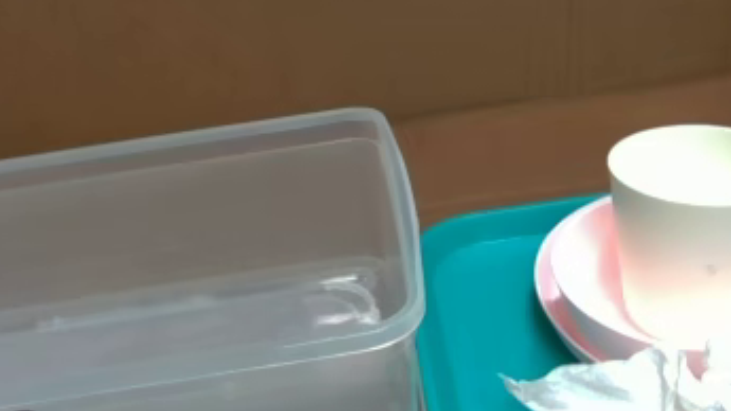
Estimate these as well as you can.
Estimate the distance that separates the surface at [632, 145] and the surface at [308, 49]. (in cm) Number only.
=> 34.7
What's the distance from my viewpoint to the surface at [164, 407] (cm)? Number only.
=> 22.8
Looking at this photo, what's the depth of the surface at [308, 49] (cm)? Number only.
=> 59.6
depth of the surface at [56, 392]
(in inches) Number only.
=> 8.6
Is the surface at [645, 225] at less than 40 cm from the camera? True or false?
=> True
